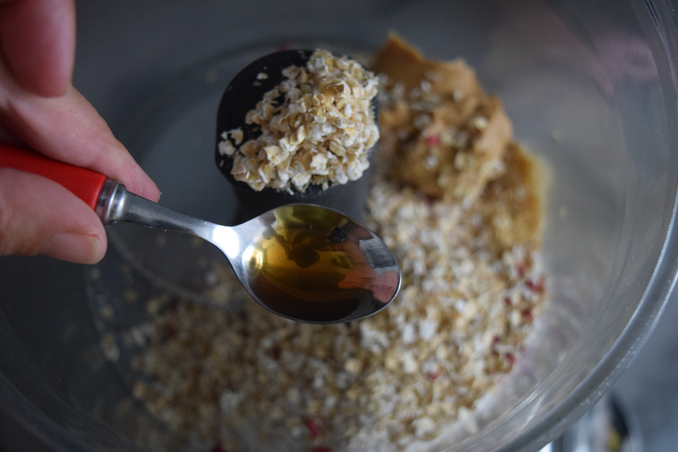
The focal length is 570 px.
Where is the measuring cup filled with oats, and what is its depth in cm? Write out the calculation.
Position in the image: (299, 133)
Endpoints: (239, 218), (358, 63)
Size in pixels = √((358 - 239)² + (218 - 63)²) = 195 px
Actual size ≈ 7.2 cm
Depth = focal length · actual size / size in pixels = 570 · 7.2 / 195 = 21.0 cm
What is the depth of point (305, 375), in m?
0.257
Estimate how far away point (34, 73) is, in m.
0.177
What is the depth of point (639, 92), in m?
0.248
